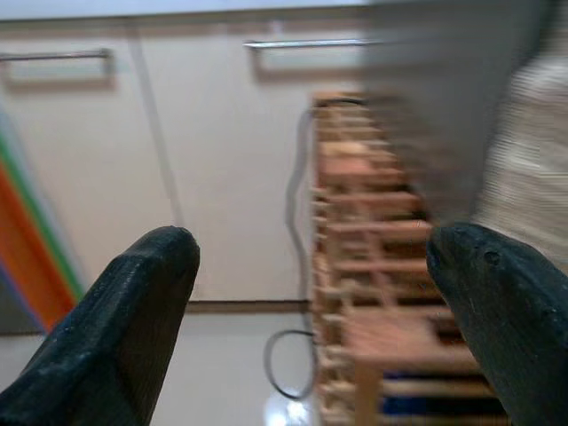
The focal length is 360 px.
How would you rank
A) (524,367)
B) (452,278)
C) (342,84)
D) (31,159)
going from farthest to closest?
(31,159) > (342,84) > (452,278) > (524,367)

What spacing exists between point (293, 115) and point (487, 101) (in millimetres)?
476

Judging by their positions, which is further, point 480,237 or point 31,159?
point 31,159

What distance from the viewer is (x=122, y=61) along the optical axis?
606 mm

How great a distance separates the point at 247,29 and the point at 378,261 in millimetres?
451

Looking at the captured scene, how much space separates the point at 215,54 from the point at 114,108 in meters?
0.22

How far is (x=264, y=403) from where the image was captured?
79.0 centimetres

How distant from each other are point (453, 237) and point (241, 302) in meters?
0.88

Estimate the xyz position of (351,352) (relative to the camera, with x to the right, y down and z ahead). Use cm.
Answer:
(4.1, 8.8, 21.6)

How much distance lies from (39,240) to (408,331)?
84.8cm

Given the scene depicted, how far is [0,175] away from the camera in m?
0.70

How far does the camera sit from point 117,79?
2.047 feet

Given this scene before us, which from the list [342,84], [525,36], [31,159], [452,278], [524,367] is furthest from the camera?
[31,159]

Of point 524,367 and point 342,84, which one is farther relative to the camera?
point 342,84

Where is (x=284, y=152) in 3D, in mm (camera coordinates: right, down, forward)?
(2, -106, 677)

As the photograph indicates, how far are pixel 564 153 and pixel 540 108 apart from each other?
0.02 m

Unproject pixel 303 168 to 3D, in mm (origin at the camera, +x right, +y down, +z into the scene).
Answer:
(39, -77, 692)

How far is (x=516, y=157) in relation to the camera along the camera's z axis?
0.17m

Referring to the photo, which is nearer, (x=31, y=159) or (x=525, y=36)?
(x=525, y=36)

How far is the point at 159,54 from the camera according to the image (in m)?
0.60

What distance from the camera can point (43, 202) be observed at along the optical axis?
773 mm

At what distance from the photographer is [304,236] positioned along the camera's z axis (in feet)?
2.58

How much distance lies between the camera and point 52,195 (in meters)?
0.77
